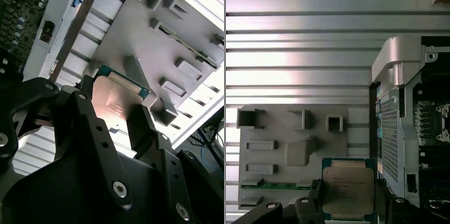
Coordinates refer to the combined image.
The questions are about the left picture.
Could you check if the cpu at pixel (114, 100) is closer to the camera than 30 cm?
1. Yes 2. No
1
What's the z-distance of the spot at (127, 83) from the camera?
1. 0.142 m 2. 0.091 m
1
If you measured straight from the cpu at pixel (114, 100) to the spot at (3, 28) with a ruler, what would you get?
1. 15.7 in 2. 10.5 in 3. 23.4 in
2
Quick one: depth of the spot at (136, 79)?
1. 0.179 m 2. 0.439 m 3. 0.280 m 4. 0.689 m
3
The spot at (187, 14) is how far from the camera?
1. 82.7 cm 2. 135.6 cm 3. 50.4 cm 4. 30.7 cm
4
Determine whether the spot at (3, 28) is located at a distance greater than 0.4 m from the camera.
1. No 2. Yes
1
